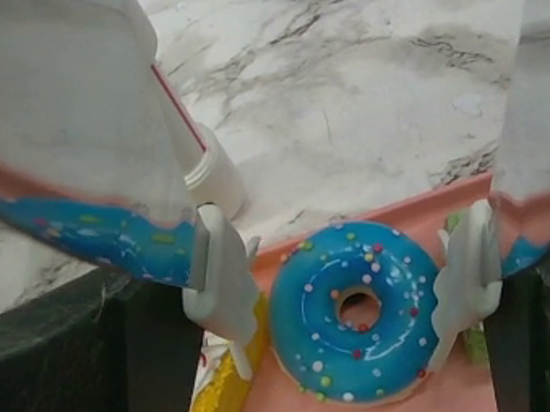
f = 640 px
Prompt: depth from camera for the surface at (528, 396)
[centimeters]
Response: 10.3cm.

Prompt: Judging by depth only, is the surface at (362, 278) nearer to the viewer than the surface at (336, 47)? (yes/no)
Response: Yes.

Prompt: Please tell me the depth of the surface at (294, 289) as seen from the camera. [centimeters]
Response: 23.9cm.

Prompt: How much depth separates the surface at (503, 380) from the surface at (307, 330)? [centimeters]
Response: 11.1cm.

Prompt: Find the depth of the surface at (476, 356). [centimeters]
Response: 23.7cm.

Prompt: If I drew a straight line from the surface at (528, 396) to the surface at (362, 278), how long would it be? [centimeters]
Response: 13.7cm.

